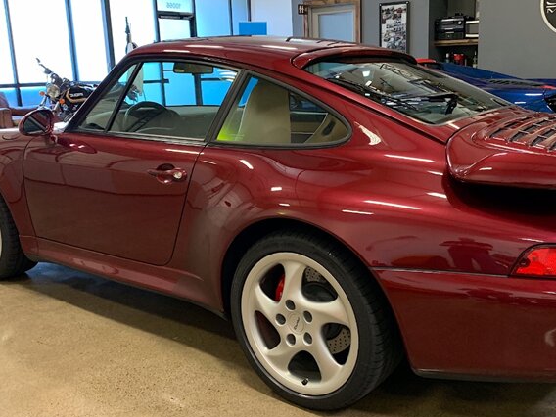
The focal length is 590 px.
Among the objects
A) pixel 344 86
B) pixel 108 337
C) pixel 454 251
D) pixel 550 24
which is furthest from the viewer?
pixel 550 24

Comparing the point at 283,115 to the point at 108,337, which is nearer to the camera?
the point at 283,115

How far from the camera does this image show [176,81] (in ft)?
10.9

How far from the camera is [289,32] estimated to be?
50.1ft

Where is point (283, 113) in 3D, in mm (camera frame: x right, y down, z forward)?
(20, -346, 2142)

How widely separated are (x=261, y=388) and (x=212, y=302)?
365mm

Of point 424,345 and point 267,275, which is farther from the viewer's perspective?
point 267,275

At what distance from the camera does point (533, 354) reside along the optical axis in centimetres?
158

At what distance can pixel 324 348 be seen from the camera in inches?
77.1

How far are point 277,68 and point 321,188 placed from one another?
55cm

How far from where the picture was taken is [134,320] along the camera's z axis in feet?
9.39

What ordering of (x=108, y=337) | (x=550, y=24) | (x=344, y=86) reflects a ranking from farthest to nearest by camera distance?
(x=550, y=24) → (x=108, y=337) → (x=344, y=86)

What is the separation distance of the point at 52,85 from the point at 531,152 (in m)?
8.49

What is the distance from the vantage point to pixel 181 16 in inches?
575

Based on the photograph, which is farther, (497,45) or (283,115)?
(497,45)

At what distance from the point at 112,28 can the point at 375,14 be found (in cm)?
597

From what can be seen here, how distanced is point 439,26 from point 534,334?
8.57 metres

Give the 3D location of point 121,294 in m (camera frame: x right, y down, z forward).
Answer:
(-0.82, 0.45, 3.20)

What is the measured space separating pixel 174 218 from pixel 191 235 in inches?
4.1

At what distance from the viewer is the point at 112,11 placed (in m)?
12.7

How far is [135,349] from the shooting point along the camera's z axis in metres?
2.57

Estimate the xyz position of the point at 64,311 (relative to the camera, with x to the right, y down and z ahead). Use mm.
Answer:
(-1046, 506, 2984)

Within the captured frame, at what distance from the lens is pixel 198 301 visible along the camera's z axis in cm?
233
